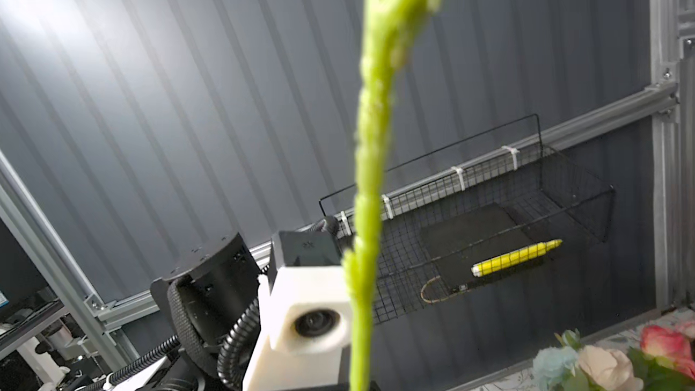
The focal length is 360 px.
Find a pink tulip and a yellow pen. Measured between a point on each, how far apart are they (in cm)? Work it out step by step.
Pink tulip: at (664, 346), depth ≈ 53.9 cm
Yellow pen: at (532, 252), depth ≈ 48.8 cm
Offset in the image plane ≈ 26.2 cm
Depth offset = 53.9 − 48.8 = 5.1 cm
Total distance = √(offset in the image plane² + depth offset²) = √(26.2² + 5.1²) = 26.7 cm
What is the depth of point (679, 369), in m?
0.517
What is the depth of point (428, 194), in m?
0.590
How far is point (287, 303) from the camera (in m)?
0.142
